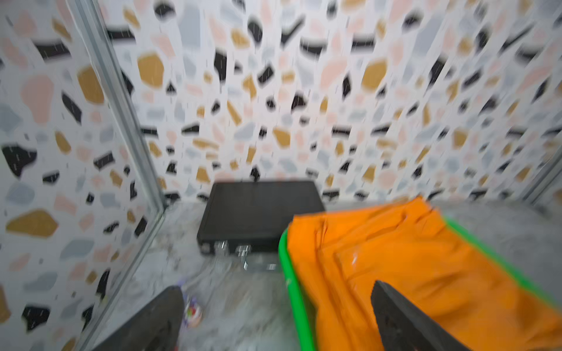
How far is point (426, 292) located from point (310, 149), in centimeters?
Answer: 36.9
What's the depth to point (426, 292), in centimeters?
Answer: 26.9
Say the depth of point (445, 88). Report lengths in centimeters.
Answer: 47.4
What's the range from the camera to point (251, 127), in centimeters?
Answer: 49.2
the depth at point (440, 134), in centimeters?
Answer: 53.7
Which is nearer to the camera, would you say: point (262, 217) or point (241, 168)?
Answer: point (262, 217)
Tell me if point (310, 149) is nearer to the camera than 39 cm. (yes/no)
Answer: No
